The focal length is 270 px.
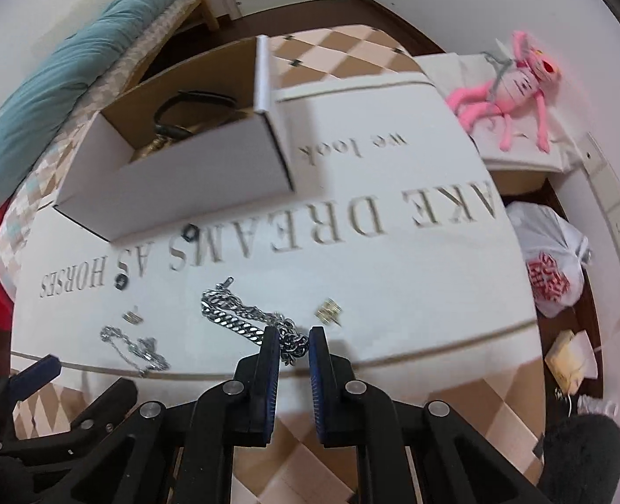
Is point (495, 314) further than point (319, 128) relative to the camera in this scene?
No

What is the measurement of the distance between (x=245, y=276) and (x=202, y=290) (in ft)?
0.102

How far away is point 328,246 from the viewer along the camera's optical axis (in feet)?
0.537

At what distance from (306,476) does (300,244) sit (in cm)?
14.0

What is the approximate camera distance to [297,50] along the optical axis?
0.266 m

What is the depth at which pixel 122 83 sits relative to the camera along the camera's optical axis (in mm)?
469

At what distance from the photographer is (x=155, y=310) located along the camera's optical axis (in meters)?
0.166

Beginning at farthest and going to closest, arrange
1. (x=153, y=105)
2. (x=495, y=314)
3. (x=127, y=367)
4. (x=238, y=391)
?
(x=153, y=105) → (x=127, y=367) → (x=495, y=314) → (x=238, y=391)

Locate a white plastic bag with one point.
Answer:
[555,266]

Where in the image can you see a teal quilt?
(45, 90)

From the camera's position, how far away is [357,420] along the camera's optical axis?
64 millimetres

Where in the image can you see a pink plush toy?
(511, 85)

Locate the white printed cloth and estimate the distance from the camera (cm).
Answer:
(405, 283), 14.8 cm

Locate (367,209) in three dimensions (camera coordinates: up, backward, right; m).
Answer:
(0.027, -0.169, 0.036)

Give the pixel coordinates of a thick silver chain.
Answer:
(245, 314)

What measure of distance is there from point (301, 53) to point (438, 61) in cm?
57.3

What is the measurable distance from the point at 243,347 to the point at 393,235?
0.111 m

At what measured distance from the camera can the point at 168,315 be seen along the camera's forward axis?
16.3cm

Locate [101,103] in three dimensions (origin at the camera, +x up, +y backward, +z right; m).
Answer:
(0.348, -0.408, -0.461)

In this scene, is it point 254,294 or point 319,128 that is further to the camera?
point 319,128

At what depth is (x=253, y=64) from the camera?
0.187 m

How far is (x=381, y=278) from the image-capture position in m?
0.151
